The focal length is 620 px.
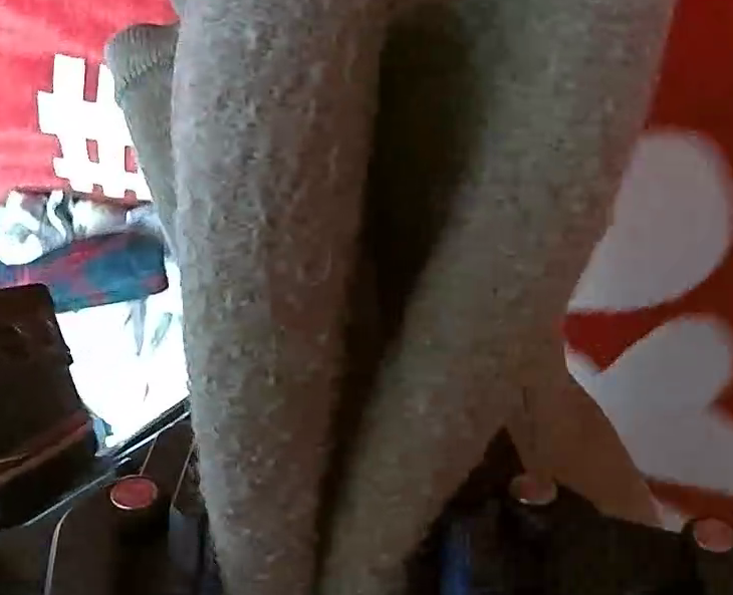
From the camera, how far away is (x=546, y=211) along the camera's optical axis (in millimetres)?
70

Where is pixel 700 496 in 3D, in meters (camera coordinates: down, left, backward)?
(0.072, -0.116, -0.187)

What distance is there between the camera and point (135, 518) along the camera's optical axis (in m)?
0.082

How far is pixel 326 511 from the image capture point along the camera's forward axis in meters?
0.085

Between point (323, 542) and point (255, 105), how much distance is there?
6.1 centimetres

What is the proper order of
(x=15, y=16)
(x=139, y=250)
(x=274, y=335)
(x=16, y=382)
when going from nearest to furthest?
(x=274, y=335)
(x=16, y=382)
(x=15, y=16)
(x=139, y=250)

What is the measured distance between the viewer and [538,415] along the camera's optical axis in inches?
4.47

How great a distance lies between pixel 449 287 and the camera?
7.6 centimetres

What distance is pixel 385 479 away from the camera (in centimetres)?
8.0

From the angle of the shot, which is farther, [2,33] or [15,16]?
[2,33]

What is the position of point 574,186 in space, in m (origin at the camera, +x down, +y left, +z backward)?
(-0.012, -0.024, -0.068)

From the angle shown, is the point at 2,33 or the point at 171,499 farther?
the point at 2,33

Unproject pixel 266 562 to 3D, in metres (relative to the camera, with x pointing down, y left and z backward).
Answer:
(0.037, 0.013, -0.081)

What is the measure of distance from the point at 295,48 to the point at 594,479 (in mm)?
98

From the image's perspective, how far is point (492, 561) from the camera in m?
0.085

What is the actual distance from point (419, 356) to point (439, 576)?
38 mm

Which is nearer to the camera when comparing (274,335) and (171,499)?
(274,335)

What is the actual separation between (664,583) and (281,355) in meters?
0.063

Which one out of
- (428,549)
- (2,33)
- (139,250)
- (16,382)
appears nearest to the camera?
(428,549)

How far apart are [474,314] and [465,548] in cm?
3.7

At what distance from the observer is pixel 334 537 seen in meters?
0.084

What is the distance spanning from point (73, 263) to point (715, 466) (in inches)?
36.18

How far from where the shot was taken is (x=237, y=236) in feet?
0.207
